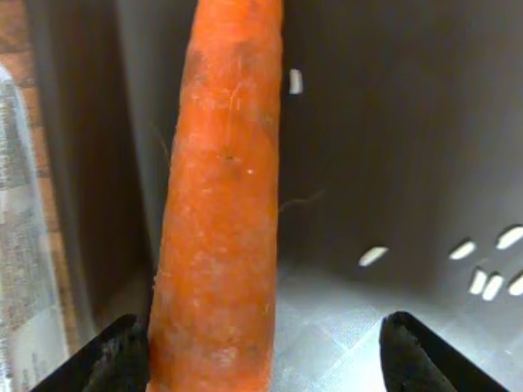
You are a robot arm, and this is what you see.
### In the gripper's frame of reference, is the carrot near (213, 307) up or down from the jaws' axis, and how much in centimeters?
up 1.3

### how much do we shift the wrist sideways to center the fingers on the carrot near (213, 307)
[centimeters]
left 0.9

